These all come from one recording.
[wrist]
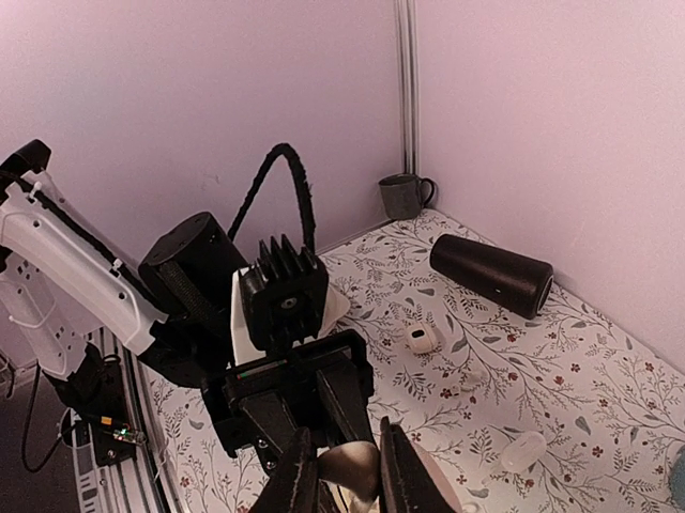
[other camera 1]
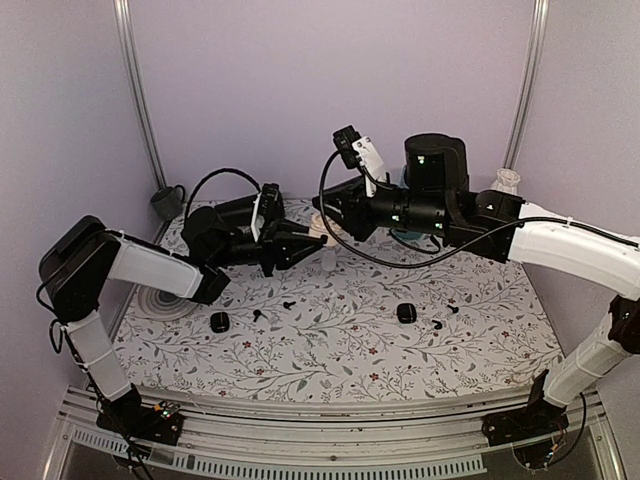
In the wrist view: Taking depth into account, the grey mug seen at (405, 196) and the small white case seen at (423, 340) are 37.8 cm apart.
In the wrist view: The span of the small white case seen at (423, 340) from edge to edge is 4.4 cm.
